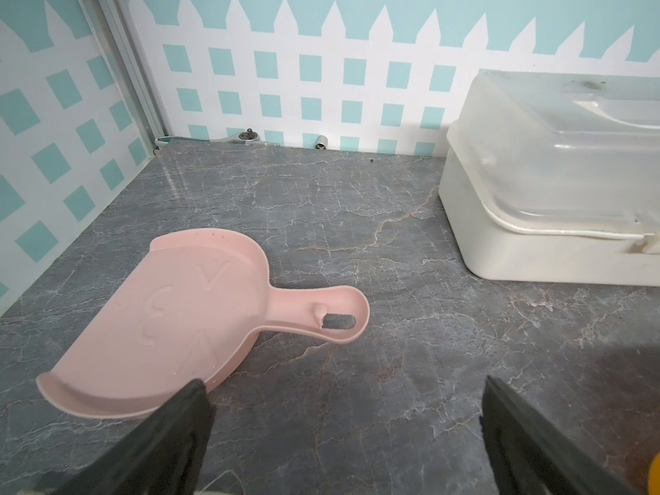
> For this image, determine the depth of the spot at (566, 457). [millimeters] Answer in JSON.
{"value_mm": 62}
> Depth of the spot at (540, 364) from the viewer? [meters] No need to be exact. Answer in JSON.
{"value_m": 0.20}
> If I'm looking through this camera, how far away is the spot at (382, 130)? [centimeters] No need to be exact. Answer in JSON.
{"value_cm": 42}
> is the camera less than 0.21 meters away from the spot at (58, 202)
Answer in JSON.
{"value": false}
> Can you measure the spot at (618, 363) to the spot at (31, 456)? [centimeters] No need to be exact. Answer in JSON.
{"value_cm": 38}
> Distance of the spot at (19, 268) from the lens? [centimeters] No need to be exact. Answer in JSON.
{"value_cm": 27}
